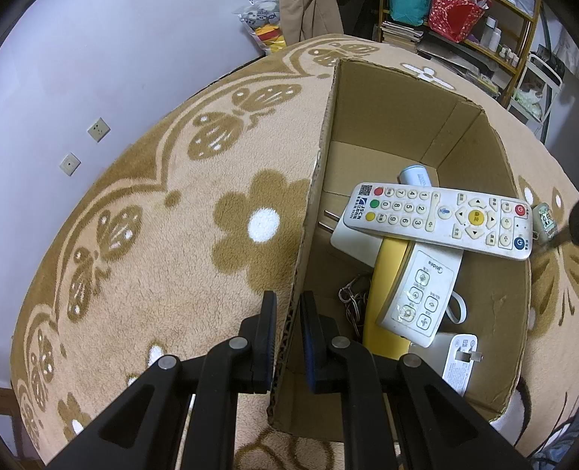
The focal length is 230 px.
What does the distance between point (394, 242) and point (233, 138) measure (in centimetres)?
22.9

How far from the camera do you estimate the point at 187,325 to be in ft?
0.612

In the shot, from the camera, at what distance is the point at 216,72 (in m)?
0.936

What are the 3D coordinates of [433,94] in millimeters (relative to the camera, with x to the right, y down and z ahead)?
(124, -122, 144)

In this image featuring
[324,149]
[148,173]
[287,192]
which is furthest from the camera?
[148,173]

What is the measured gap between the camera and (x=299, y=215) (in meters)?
0.219

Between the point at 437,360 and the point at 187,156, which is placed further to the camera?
the point at 187,156

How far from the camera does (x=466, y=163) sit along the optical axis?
6.57 inches

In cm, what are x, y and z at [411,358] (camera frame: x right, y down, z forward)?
(4.3, 4.3, 6.5)

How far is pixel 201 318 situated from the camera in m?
0.189

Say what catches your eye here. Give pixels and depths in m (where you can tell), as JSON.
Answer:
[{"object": "long white remote", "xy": [437, 218], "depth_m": 0.121}, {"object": "metal chain", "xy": [353, 298]}, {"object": "beige carpet", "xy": [160, 238], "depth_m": 0.226}, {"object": "smaller white remote", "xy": [422, 298], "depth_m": 0.146}, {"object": "open cardboard box", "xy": [317, 189]}, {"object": "white charger", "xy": [459, 361], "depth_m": 0.107}]

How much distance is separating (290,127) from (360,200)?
0.524ft

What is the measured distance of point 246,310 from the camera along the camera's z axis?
7.44 inches

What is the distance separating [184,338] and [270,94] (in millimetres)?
345

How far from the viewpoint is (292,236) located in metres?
0.211

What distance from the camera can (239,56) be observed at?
949 millimetres

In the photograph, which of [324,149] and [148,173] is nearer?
[324,149]

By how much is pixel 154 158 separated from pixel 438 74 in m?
0.548
